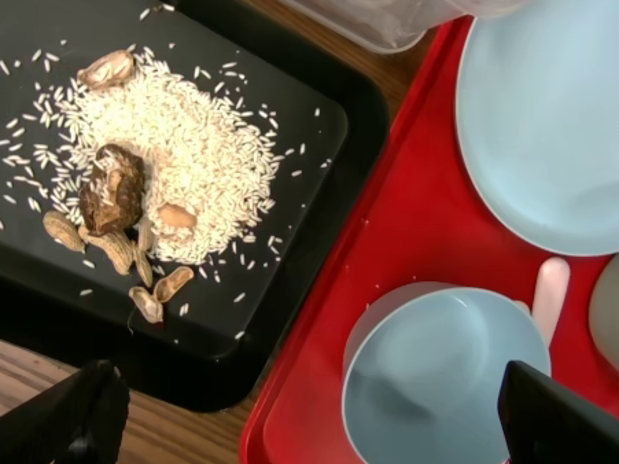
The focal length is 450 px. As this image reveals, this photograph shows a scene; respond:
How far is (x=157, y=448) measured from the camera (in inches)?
10.72

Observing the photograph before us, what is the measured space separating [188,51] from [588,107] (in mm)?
233

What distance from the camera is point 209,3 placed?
0.208 metres

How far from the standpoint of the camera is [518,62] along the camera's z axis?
25.1 centimetres

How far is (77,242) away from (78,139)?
53 millimetres

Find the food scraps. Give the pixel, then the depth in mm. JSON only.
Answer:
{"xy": [148, 172], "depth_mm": 223}

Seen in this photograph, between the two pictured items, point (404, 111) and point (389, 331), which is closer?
point (404, 111)

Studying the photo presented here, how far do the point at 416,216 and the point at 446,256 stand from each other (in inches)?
1.28

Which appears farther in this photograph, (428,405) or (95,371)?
(428,405)

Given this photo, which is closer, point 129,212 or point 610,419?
point 610,419

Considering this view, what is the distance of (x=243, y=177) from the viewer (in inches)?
9.52

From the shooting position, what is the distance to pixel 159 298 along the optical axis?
9.76 inches

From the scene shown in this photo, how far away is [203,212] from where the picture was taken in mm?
238

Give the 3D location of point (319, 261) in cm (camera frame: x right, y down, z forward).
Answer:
(0.5, 1.5, 22.6)

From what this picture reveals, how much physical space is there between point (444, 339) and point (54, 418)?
248mm

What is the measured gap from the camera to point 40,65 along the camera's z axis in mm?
217

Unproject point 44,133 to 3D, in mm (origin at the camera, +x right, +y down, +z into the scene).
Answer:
(-133, -49, 223)

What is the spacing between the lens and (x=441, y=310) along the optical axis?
27.7cm
